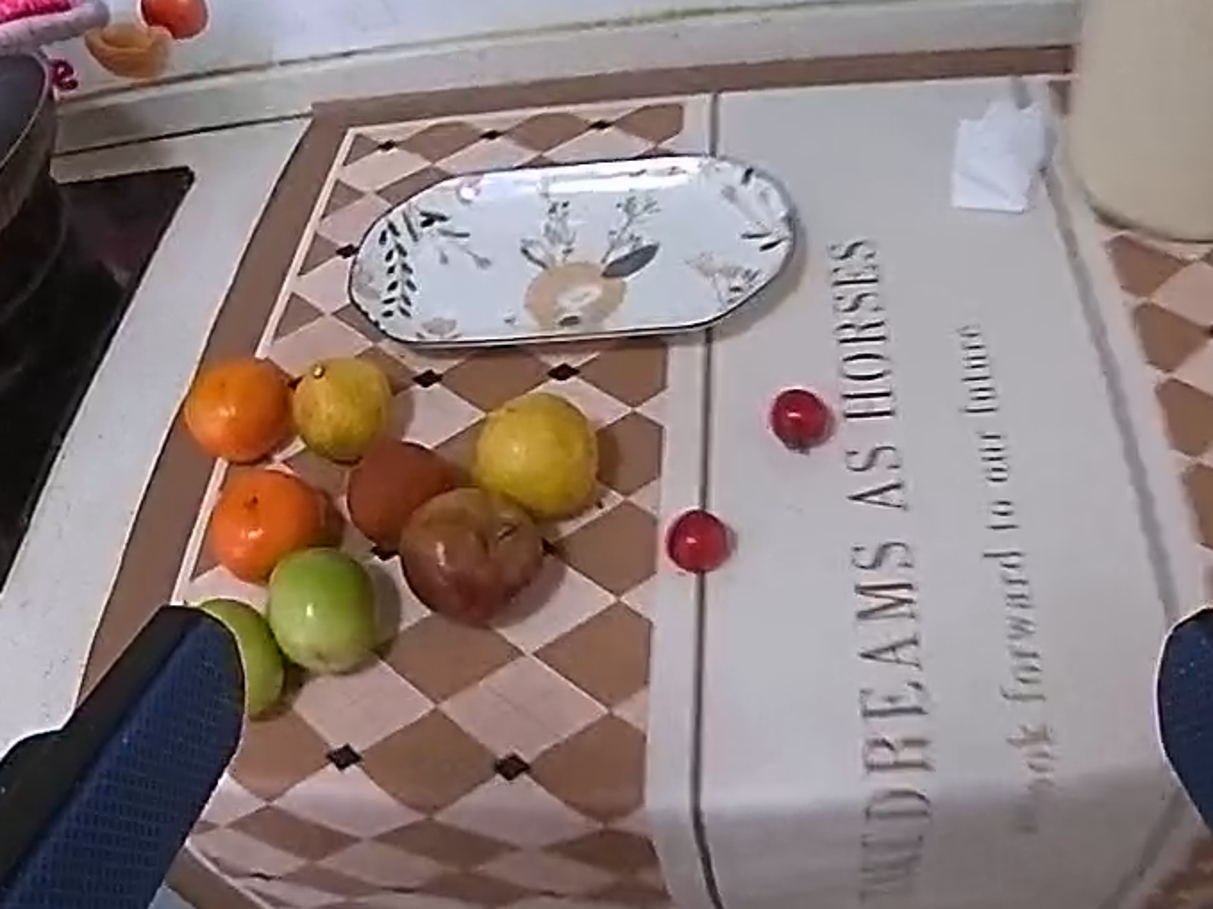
Since the yellow fruit located at (538, 456) won't move, the yellow-green citrus must go to the right in the image to meet it.
The translation of the yellow-green citrus located at (343, 408) that puts it where the red apple located at (470, 552) is, in camera coordinates, is 9cm to the right, 6cm down and 9cm back.
camera-frame move from the brownish-red fruit located at (402, 490) to the yellow-green citrus located at (343, 408): 5cm to the left, 4cm up and 5cm forward
